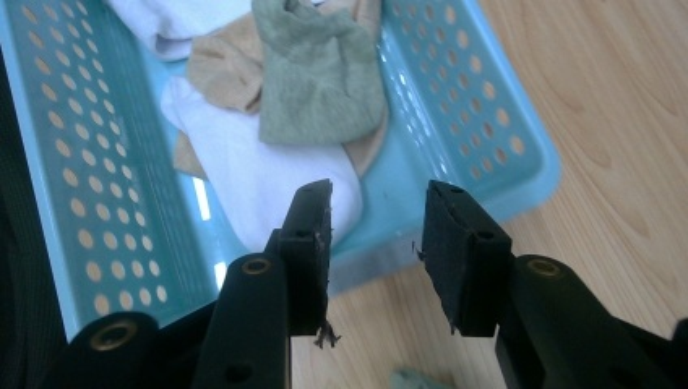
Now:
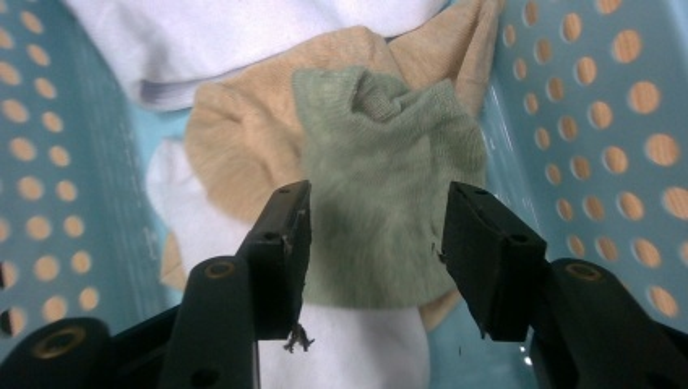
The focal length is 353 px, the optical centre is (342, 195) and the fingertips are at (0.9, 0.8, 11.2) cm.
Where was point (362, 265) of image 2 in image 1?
[304, 114]
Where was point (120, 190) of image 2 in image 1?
[142, 115]
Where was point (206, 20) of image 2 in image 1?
[197, 2]
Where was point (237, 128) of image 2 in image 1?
[221, 62]
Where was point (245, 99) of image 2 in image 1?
[225, 43]
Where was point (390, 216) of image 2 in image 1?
[318, 84]
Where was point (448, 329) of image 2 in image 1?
[375, 180]
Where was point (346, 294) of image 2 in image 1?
[296, 132]
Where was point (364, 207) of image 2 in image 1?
[301, 78]
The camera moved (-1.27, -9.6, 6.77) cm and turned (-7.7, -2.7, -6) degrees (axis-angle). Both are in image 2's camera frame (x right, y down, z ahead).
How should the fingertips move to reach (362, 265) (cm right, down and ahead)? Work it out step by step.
Match in image 1: (304, 114)
Lens distortion: small
Without the rotation = (304, 114) rotated by (7.7, 2.7, 6) degrees = (331, 60)
Disparity in y = 60 - 265 = -205 px
Pixels from centre = 60 - 195 = -135 px
Depth = (focal length * move down - pixels from centre * move ahead) / disparity = (353 * (-9.6) - (-135) * 6.77) / (-205) = (-3388.8 - (-913.95)) / (-205) = -2474.85 / (-205) = 12.1 cm
Right of the camera = (x - centre x) * depth / focal length = (362 - 342) * 12.1 / 353 = 0.7 cm
Down from the camera = (y - centre y) * depth / focal length = (265 - 195) * 12.1 / 353 = 2.4 cm
From the fingertips = (right, down, depth) - fingertips = (0.7, 2.4, 12.1) - (0.9, 0.8, 11.2) = (-0.2, 1.6, 0.9) cm
Between the fingers? maybe
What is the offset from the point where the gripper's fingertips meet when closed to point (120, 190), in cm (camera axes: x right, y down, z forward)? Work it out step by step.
Match in image 1: (142, 115)
Lens distortion: small
Without the rotation = (142, 115) rotated by (7.7, 2.7, 6) degrees = (167, 46)
Disparity in y = 46 - 190 = -144 px
Pixels from centre = 46 - 195 = -149 px
Depth = (focal length * move down - pixels from centre * move ahead) / disparity = (353 * (-9.6) - (-149) * 6.77) / (-144) = (-3388.8 - (-1008.73)) / (-144) = -2380.07 / (-144) = 16.5 cm
Right of the camera = (x - centre x) * depth / focal length = (120 - 342) * 16.5 / 353 = -10.4 cm
Down from the camera = (y - centre y) * depth / focal length = (190 - 195) * 16.5 / 353 = -0.2 cm
From the fingertips = (right, down, depth) - fingertips = (-10.4, -0.2, 16.5) - (0.9, 0.8, 11.2) = (-11.3, -1.0, 5.3) cm
Between the fingers? no
